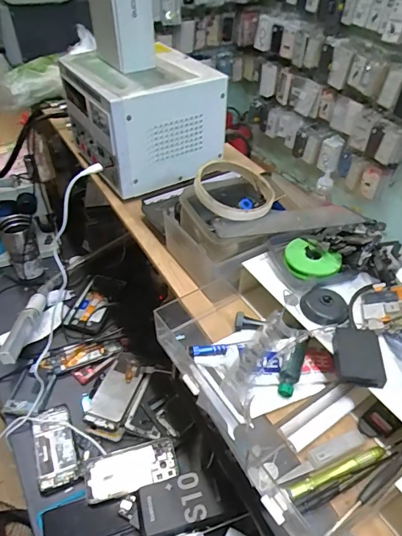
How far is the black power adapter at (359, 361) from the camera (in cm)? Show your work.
Opposite edges: (360, 329), (360, 386)
Actual size across the view ≈ 4.7 cm
Size in the image = 386 - 329 = 57 px
Focal length ≈ 410 px
Distance = focal length · actual size / size in the image = 410 · 4.7 / 57 = 33.8 cm
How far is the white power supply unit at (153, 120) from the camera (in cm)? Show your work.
Opposite edges: (67, 112), (226, 112)
Actual size across the view ≈ 24.0 cm
Size in the image = 226 - 67 = 159 px
Distance = focal length · actual size / size in the image = 410 · 24.0 / 159 = 61.9 cm
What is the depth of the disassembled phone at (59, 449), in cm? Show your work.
Opposite edges: (49, 409), (61, 487)
Actual size across the view ≈ 14.7 cm
Size in the image = √((61 - 49)² + (487 - 409)²) = 79 px
Distance = focal length · actual size / size in the image = 410 · 14.7 / 79 = 76.3 cm
